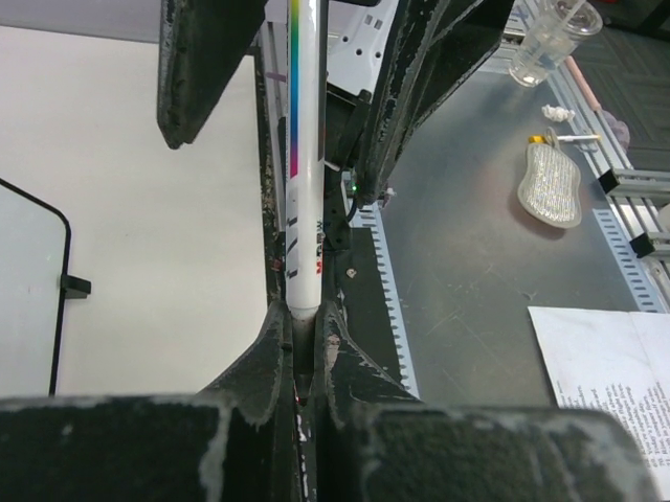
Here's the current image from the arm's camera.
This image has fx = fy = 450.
Is the spot at (132, 297) or the spot at (282, 139) the nearer one? -> spot at (132, 297)
Which sits in front relative to the camera, the spot at (578, 247) or the spot at (207, 320)? -> spot at (207, 320)
Which has the lower depth value, the spot at (347, 364) or the spot at (518, 59)? -> spot at (347, 364)
how far is the spot at (347, 364) from the spot at (207, 320) in real life
Give it in cm. Leave out the unit. -> 38.2
Depth estimate for the spot at (164, 386), please. Give it in cm. Leave out the unit. -> 40.5
